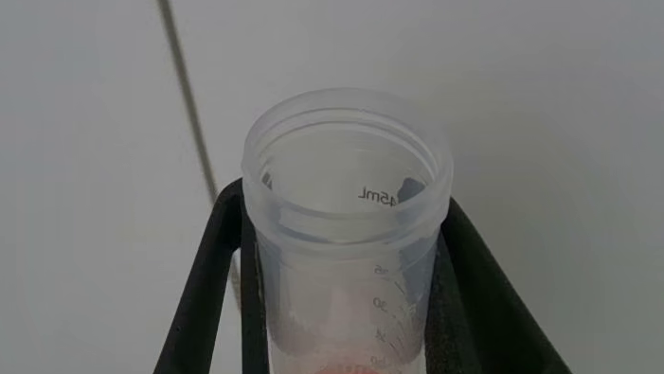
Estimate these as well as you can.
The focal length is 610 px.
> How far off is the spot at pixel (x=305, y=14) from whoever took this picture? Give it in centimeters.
25.6 centimeters
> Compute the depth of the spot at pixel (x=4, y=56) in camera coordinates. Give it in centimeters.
25.7 centimeters
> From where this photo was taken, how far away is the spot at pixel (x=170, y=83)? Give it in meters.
0.272 meters
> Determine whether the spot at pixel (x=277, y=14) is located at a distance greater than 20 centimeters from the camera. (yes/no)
yes
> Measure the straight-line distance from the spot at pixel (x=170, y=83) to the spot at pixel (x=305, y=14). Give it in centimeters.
6.8 centimeters
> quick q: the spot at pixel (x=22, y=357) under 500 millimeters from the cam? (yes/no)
yes
